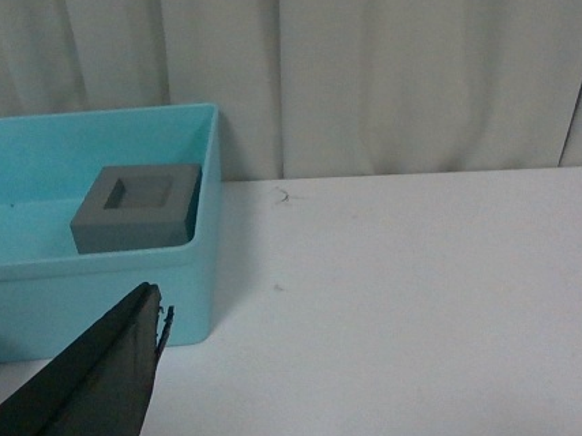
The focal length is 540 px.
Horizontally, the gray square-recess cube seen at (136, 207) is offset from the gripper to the left.
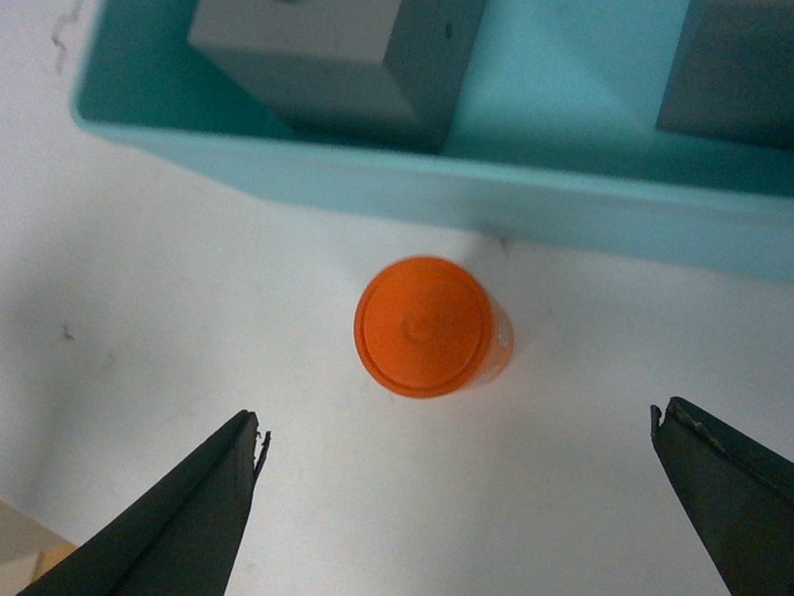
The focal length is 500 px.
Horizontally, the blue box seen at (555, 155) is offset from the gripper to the right.
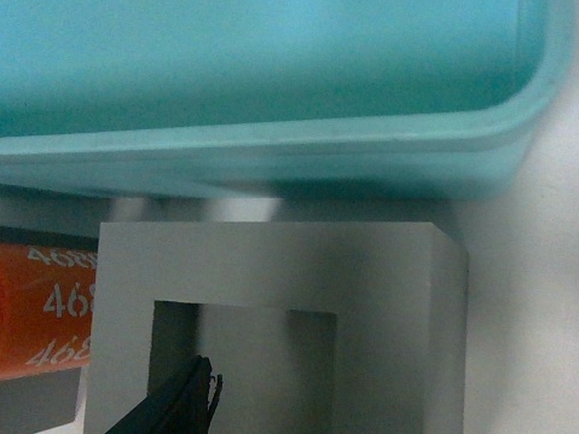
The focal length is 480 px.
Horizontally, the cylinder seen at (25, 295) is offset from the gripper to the left.
